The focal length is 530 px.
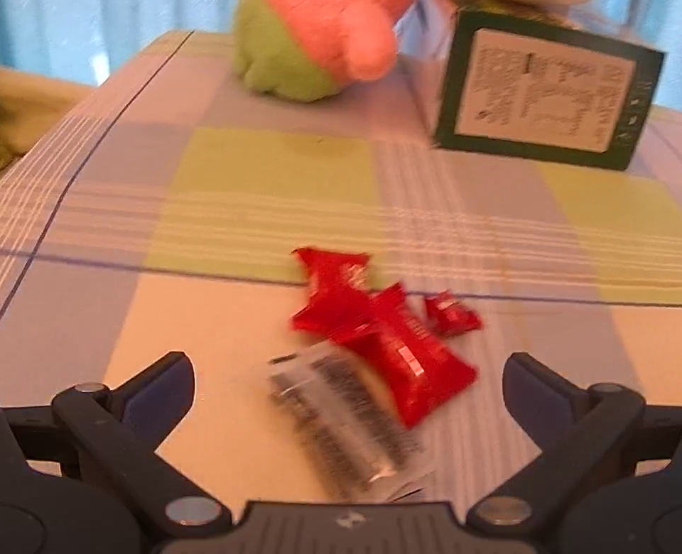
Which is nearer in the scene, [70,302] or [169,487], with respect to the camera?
[169,487]

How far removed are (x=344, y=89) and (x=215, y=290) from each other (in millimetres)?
290

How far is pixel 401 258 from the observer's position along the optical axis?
0.33 metres

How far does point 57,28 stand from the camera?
3.003ft

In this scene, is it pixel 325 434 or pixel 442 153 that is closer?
pixel 325 434

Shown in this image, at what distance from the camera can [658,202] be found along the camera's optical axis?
1.374ft

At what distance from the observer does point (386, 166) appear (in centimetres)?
40.4

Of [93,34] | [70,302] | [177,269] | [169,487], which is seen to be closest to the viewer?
[169,487]

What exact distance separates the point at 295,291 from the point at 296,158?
0.14 m

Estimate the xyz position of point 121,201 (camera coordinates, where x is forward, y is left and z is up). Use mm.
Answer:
(337, 149, 49)

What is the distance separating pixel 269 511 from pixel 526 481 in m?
0.04

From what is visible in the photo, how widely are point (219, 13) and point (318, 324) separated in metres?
0.71

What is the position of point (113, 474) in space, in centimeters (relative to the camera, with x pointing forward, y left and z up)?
(6.9, 3.3, -2.9)

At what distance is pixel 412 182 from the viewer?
39.2 centimetres

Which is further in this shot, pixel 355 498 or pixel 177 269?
pixel 177 269

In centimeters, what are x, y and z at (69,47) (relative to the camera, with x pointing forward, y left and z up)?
(94.5, 58.0, 47.3)

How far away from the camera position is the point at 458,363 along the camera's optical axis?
0.25 m

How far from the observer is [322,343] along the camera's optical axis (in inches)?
10.16

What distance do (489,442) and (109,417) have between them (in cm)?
20.0

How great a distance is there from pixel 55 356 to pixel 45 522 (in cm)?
22.0

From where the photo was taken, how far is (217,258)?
0.31 m

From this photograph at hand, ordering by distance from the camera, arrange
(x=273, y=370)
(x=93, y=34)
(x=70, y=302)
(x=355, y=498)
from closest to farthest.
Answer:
(x=355, y=498), (x=273, y=370), (x=70, y=302), (x=93, y=34)

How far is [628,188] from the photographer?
430 millimetres
